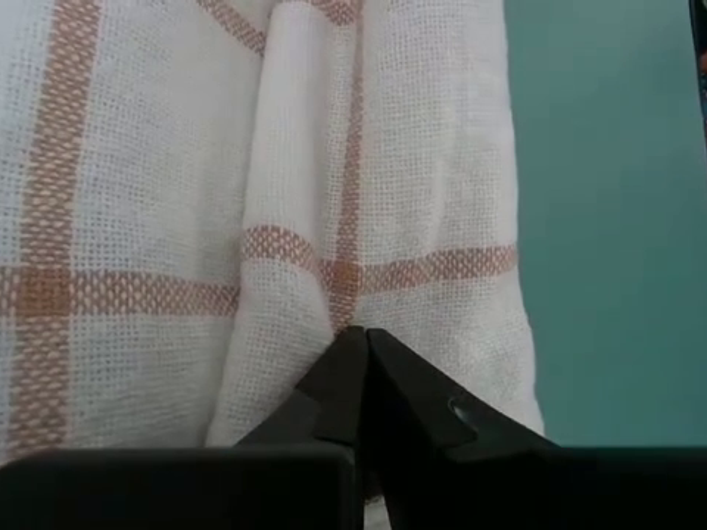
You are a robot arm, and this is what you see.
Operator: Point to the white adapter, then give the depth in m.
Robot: I can't answer that: there isn't a white adapter in the photo.
